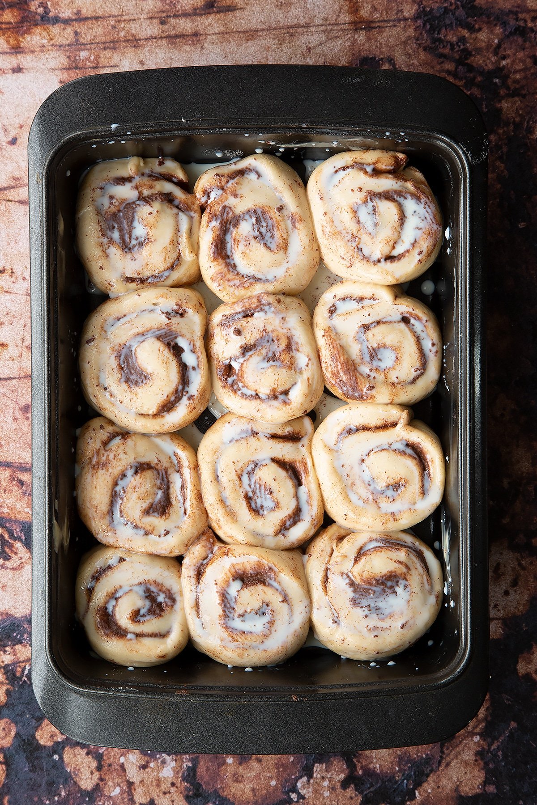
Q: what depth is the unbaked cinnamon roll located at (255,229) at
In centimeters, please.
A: 44.6 cm
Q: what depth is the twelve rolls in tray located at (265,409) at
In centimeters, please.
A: 44.6 cm
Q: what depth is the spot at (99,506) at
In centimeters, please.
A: 45.0 cm
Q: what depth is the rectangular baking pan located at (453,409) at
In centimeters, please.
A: 44.5 cm
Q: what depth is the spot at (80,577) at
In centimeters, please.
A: 45.7 cm
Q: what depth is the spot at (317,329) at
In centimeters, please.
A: 45.4 cm
